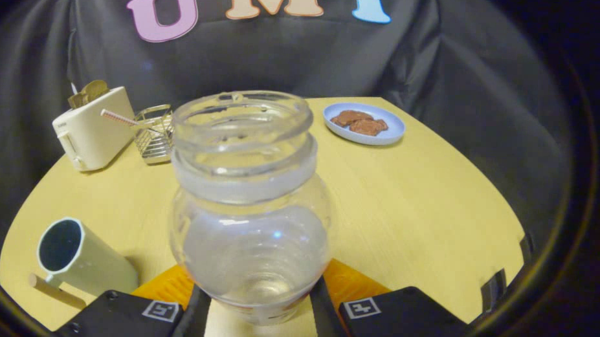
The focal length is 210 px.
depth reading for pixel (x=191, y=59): 61.9 cm
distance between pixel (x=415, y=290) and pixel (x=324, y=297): 4.7 cm
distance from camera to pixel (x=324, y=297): 8.8 cm
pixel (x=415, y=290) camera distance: 7.5 cm
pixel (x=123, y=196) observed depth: 26.0 cm
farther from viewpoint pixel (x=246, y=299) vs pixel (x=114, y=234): Pixel (x=114, y=234)
